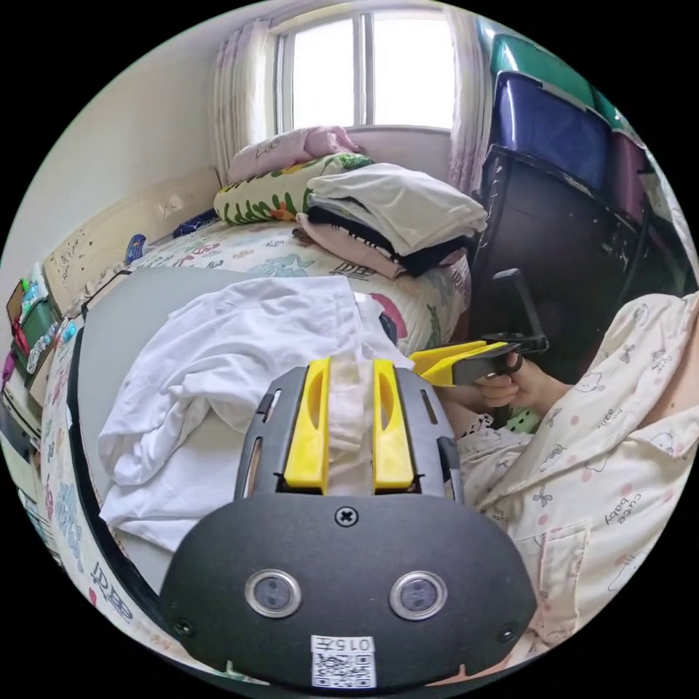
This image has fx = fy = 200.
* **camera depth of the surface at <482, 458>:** 40.8 centimeters.
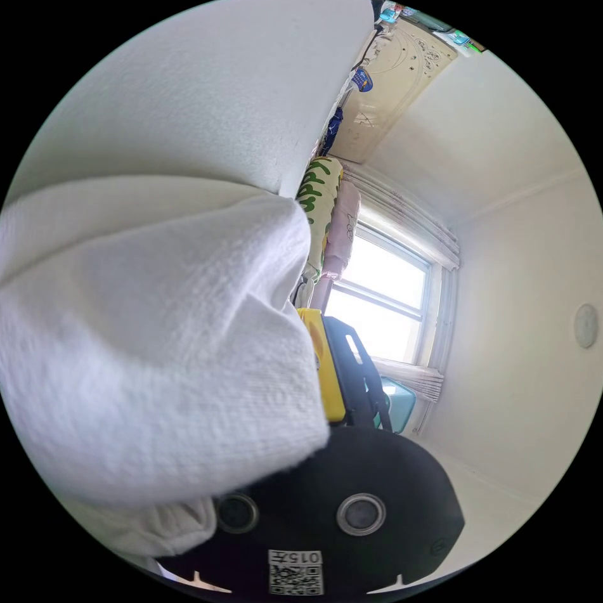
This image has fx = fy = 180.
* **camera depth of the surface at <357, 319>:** 268.1 centimeters.
